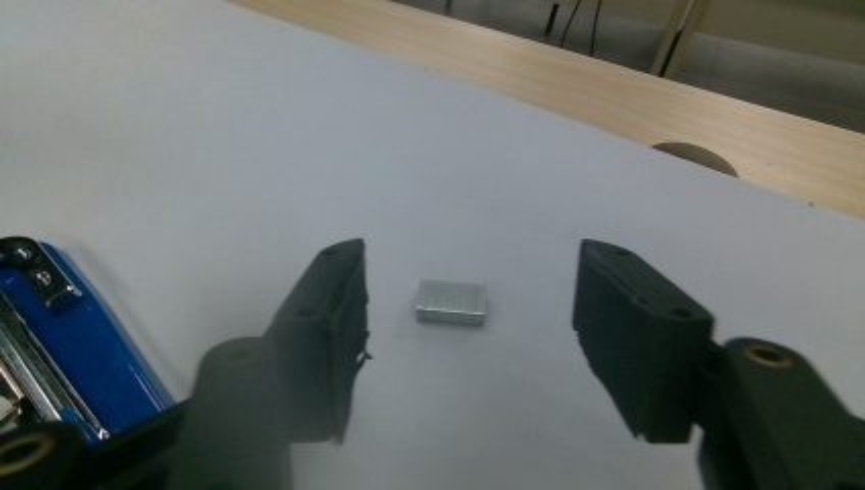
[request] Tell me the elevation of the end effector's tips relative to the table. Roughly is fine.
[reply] 2 inches
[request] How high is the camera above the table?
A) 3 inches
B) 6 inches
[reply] B) 6 inches
